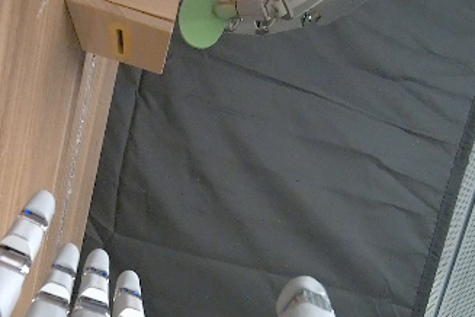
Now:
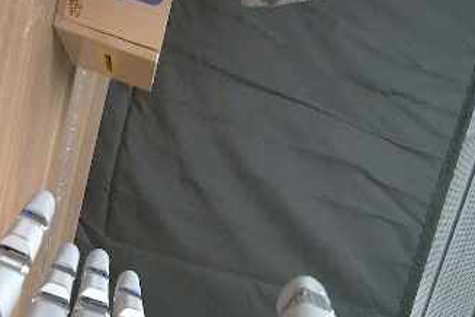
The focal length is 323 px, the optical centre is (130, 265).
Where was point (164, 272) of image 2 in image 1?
[173, 267]
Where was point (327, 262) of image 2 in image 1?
[340, 253]
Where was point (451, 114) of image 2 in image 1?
[464, 98]
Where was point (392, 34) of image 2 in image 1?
[402, 19]
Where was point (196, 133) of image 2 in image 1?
[204, 125]
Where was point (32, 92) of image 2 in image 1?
[45, 76]
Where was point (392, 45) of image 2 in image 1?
[402, 31]
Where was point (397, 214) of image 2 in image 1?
[411, 202]
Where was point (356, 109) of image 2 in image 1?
[366, 97]
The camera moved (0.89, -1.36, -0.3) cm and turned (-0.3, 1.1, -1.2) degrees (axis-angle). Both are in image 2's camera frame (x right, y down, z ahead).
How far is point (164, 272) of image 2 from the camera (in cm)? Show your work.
In image 1: (173, 267)
Lens distortion: small
Without the rotation = (173, 267) rotated by (0.3, -1.1, 1.2) degrees = (167, 266)
Disparity in y = 266 - 272 = -6 px, too small to triangulate
Estimated depth ≈ 72.1 cm
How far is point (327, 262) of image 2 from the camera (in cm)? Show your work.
In image 1: (340, 253)
Lens distortion: small
Without the rotation = (340, 253) rotated by (0.3, -1.1, 1.2) degrees = (332, 256)
Disparity in y = 256 - 262 = -6 px, too small to triangulate
Estimated depth ≈ 75.4 cm
